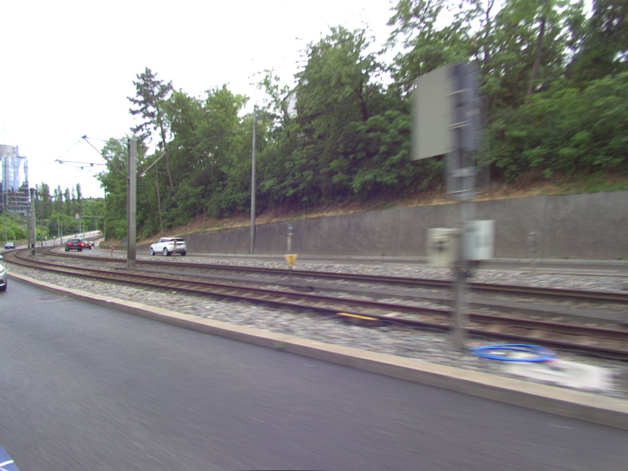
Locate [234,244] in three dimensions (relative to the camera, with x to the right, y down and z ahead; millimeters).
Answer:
(-6837, 766, 32968)

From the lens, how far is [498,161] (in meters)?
21.6

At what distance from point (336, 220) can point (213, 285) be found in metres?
15.1

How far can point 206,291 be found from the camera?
10403 millimetres

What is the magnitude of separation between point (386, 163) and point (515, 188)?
281 inches

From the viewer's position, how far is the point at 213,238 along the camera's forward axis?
35.1 m

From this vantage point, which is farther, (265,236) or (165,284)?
(265,236)

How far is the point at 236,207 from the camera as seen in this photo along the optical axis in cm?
3717

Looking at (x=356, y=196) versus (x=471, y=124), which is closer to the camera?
(x=471, y=124)

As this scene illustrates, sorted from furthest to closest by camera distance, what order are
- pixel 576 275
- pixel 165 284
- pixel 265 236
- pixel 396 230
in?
pixel 265 236 → pixel 396 230 → pixel 165 284 → pixel 576 275

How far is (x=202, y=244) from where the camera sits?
36.2 m

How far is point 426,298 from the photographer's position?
30.3 feet

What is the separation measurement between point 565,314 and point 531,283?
3207 millimetres

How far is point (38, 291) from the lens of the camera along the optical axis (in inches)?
448

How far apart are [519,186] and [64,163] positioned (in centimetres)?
2248

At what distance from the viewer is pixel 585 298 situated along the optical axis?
871cm

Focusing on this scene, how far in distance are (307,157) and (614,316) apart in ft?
78.2

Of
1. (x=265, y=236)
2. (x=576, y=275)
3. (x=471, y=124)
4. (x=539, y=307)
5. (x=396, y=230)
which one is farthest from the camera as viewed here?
(x=265, y=236)

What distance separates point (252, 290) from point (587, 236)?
51.5 feet

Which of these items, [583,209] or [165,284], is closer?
[165,284]

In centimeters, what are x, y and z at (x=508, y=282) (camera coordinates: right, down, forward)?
(524, 123, 1105)

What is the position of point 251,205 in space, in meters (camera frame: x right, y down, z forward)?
(-5.70, -2.64, 34.99)

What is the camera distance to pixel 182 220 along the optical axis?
43032 mm
